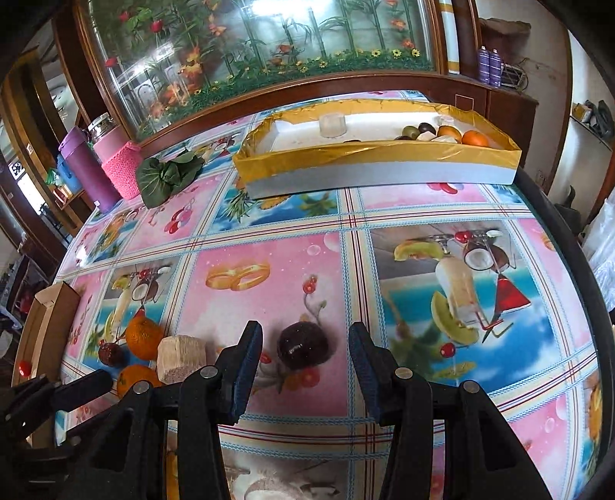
(1) Find the true width of the dark brown round fruit at (302, 342). Measure in cm. Answer in a sentence.
Solution: My estimate is 2.7 centimetres.
(2) How far off is the yellow-rimmed white foam tray at (285, 157) from the dark brown round fruit at (302, 342) in cm? Tell me briefly.
Solution: Roughly 14.6 centimetres in a straight line.
(3) the dark brown round fruit at (302, 342) or the yellow-rimmed white foam tray at (285, 157) nearer to camera
Tell me briefly.
Solution: Going with the dark brown round fruit.
